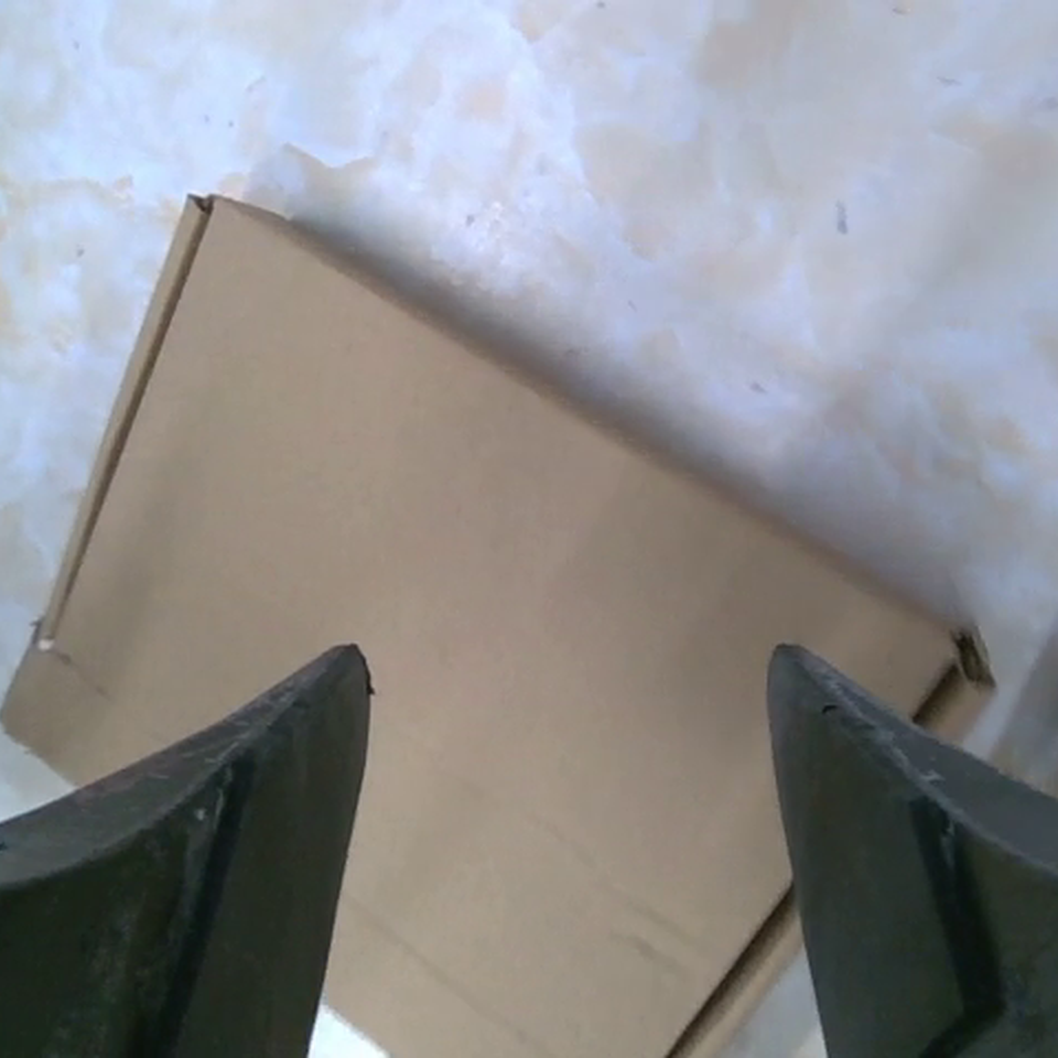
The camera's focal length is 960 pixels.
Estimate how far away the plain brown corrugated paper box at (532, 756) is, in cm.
23.4
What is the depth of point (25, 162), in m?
0.281
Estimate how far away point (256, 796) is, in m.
0.095
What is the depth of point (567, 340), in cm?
22.9
